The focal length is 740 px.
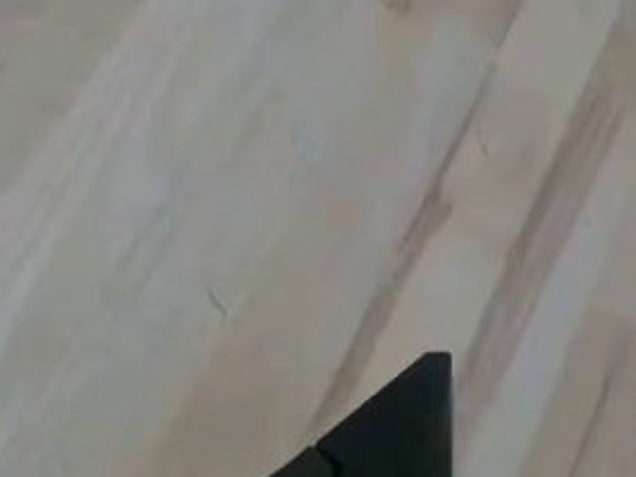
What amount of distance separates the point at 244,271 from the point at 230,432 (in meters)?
0.063

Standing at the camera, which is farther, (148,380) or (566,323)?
(566,323)

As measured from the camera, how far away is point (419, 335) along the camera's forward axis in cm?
31.7

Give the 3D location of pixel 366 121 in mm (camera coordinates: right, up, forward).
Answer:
(23, 52, 330)

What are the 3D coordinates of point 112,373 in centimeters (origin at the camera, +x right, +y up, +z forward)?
(-7.3, -5.0, 29.3)

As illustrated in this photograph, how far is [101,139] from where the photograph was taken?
308 millimetres

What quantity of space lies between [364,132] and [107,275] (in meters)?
0.119

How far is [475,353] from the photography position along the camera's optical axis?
320 mm

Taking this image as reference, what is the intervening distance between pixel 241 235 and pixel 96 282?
0.184 feet

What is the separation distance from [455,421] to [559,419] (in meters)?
0.052

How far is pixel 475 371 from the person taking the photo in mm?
319

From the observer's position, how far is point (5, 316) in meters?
0.291

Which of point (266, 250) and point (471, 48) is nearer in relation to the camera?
point (266, 250)

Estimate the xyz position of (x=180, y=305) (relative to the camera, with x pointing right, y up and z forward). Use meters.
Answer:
(-0.051, -0.026, 0.302)

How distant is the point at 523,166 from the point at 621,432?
135 millimetres

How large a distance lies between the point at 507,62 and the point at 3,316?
9.42 inches

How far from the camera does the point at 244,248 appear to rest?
311mm

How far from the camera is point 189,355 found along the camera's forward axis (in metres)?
0.299

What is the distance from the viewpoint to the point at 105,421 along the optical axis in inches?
11.41

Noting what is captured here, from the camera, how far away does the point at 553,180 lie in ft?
1.128
